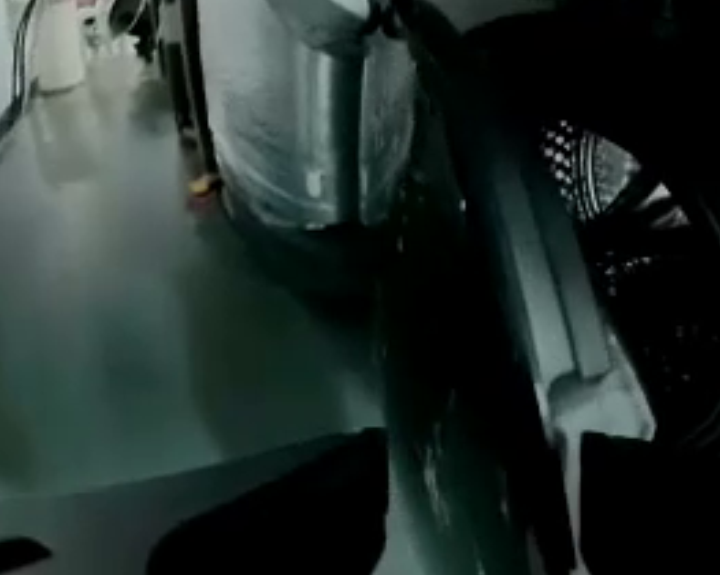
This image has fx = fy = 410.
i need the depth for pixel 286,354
Around 93.5 cm
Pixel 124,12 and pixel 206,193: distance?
Around 367.9 cm
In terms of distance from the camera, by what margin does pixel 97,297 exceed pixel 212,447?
Around 34.2 cm
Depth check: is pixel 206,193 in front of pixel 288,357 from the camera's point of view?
No
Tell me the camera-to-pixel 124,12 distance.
Around 352.2 cm
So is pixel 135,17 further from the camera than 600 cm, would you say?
No
